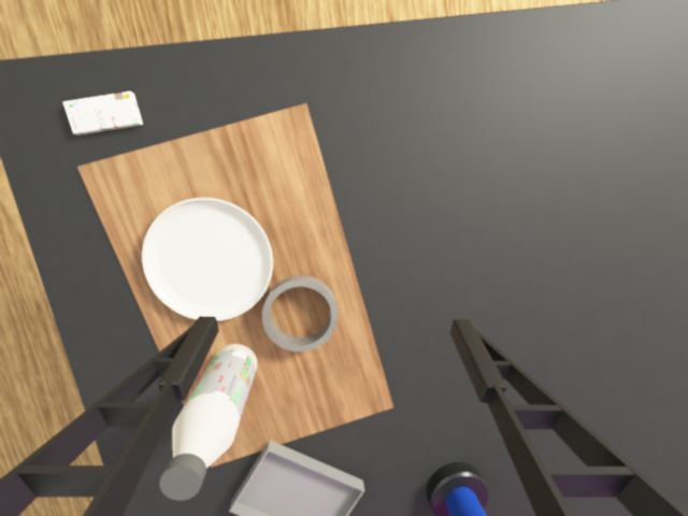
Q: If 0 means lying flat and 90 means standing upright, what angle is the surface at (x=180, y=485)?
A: 0 degrees
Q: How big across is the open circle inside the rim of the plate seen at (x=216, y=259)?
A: 145 mm
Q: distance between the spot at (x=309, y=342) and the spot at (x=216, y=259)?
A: 153 mm
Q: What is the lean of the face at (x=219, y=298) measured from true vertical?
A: 90 degrees
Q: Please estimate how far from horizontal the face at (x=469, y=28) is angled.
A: 0 degrees
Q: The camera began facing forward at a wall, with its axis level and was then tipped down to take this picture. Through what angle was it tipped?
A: 78 degrees
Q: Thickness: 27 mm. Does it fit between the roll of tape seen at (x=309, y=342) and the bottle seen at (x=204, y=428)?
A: Yes
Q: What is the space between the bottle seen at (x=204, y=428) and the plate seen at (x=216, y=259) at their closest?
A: 39 mm
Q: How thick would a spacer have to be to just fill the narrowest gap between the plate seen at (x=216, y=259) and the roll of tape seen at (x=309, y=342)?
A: 6 mm
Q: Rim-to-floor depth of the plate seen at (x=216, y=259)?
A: 10 mm
